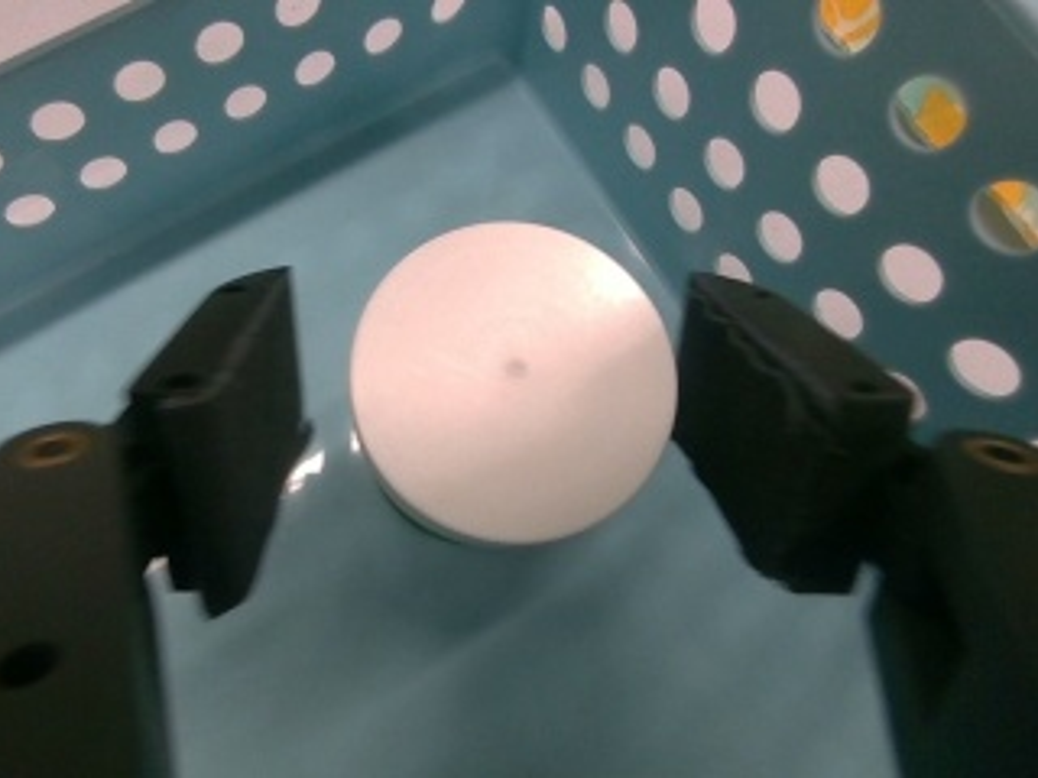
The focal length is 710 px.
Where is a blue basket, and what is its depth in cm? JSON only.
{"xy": [79, 179], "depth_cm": 12.7}
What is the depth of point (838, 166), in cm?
9.6
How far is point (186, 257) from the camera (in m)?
0.148
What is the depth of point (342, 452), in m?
0.138
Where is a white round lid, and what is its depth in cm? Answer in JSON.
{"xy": [510, 400], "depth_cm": 8.5}
